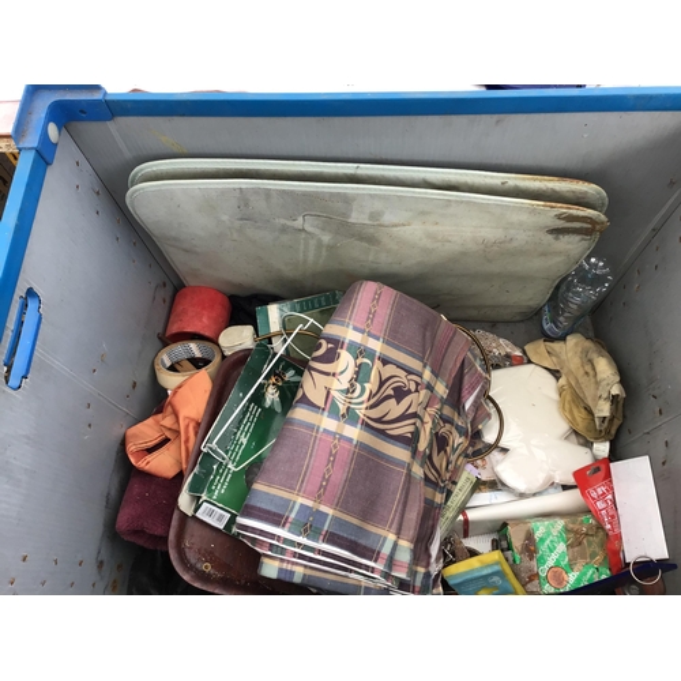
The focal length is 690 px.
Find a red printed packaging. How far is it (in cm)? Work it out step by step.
Location: (602, 505)
Opposite edges: (590, 463), (620, 571)
Apparent size = √((620 − 590)² + (571 − 463)²) = 112 px
Real size ≈ 18.7 cm
Distance = focal length × real size / apparent size = 690 × 18.7 / 112 = 115.2 cm
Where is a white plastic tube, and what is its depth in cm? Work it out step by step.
Location: (518, 512)
Opposite edges: (454, 526), (582, 499)
Apparent size = √((582 − 454)² + (526 − 499)²) = 131 px
Real size ≈ 22.4 cm
Distance = focal length × real size / apparent size = 690 × 22.4 / 131 = 118.0 cm
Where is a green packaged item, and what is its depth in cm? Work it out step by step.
Location: (241, 439)
Opposite edges: (203, 519), (279, 357)
Apparent size = √((279 − 203)² + (519 − 357)²) = 179 px
Real size ≈ 28.0 cm
Distance = focal length × real size / apparent size = 690 × 28.0 / 179 = 107.9 cm
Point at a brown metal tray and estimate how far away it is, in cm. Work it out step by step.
Location: (209, 541)
Opposite edges: (222, 593), (225, 358)
Apparent size = √((225 − 222)² + (593 − 358)²) = 235 px
Real size ≈ 35.3 cm
Distance = focal length × real size / apparent size = 690 × 35.3 / 235 = 103.6 cm
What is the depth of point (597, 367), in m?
1.198
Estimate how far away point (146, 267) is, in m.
1.204
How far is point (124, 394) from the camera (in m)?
1.156
